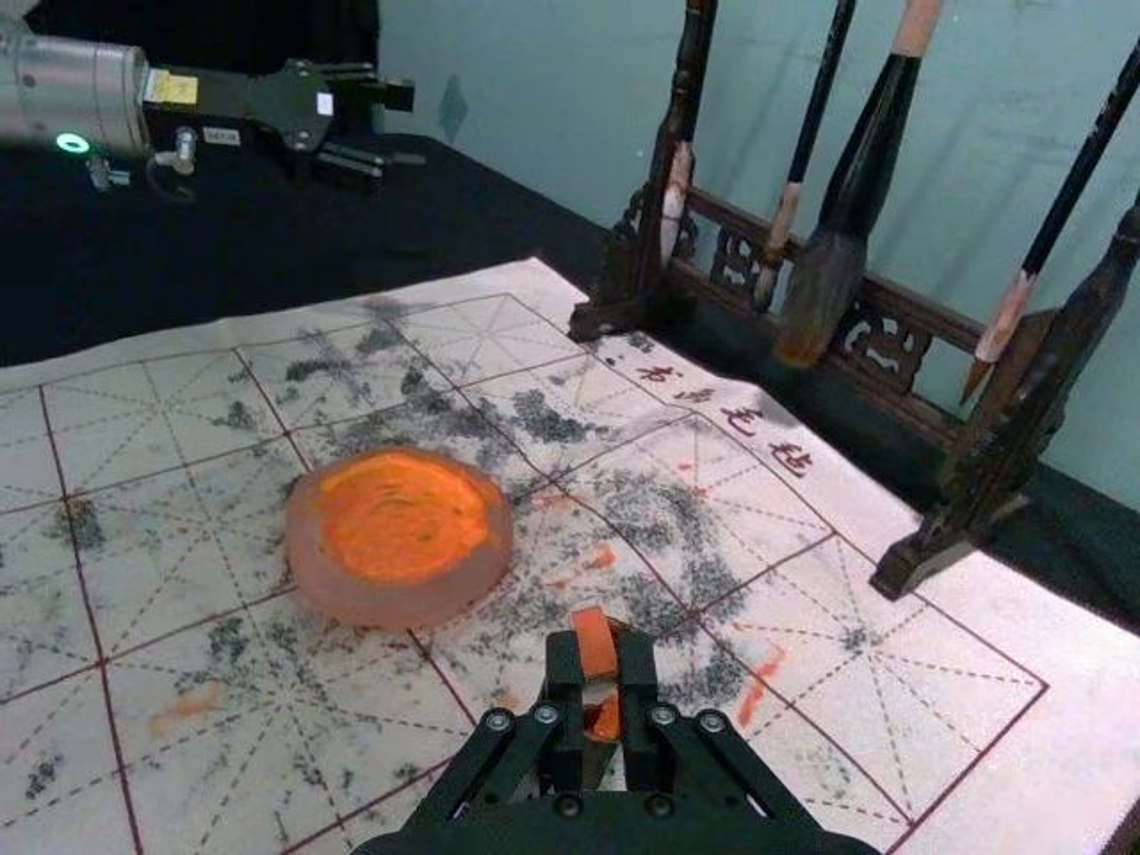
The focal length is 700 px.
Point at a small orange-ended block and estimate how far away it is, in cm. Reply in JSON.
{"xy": [595, 640], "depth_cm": 15.7}
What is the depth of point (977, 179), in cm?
39.5
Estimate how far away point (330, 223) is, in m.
0.60
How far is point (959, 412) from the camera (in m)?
0.43
